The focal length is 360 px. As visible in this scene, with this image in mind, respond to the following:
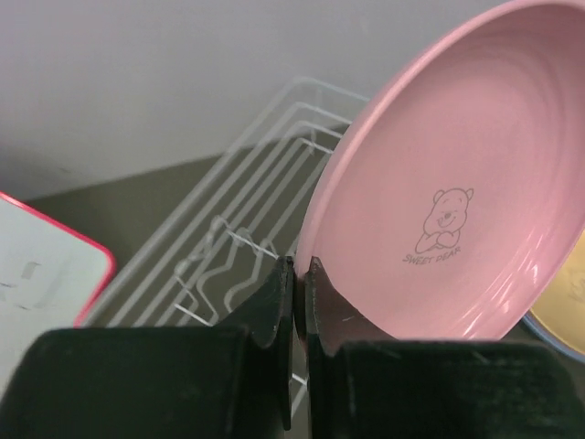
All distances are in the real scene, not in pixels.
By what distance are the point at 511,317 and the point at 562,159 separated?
10.0cm

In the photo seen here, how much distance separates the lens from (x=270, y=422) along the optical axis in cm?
6.4

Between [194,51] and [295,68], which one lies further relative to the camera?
[295,68]

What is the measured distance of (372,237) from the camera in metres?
0.166

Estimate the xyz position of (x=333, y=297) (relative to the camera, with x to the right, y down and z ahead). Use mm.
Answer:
(10, 21, 98)

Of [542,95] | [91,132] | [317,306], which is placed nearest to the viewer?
[317,306]

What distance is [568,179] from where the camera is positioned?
0.205 metres

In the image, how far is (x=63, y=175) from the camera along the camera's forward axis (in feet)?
1.619

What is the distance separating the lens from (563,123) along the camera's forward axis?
187 millimetres

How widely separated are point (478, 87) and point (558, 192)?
10.1 cm

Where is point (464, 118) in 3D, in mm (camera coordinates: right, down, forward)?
(77, -46, 162)

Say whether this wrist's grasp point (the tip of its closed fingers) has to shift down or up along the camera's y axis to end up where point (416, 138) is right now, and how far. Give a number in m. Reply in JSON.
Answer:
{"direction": "up", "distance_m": 0.054}

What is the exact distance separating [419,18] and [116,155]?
46.2 cm

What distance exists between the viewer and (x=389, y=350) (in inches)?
1.28

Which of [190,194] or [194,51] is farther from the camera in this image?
[190,194]

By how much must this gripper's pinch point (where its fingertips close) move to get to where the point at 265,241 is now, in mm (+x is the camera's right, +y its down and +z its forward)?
(-42, 9, 314)

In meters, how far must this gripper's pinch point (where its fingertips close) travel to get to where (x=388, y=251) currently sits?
0.052

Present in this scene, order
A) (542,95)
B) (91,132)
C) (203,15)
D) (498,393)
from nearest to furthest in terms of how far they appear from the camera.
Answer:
1. (498,393)
2. (542,95)
3. (203,15)
4. (91,132)

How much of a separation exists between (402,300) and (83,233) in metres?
0.442

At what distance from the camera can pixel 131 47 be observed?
0.391 m

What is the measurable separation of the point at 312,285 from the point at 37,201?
546 mm

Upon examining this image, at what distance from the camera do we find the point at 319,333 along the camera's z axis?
73 mm

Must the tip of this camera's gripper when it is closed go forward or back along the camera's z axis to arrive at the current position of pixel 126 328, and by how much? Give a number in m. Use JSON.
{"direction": "back", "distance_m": 0.115}

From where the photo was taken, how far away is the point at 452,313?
0.718 feet

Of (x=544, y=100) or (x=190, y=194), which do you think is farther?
(x=190, y=194)

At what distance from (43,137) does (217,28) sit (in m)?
0.256

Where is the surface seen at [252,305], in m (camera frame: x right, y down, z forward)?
(-0.012, 0.022, 0.093)
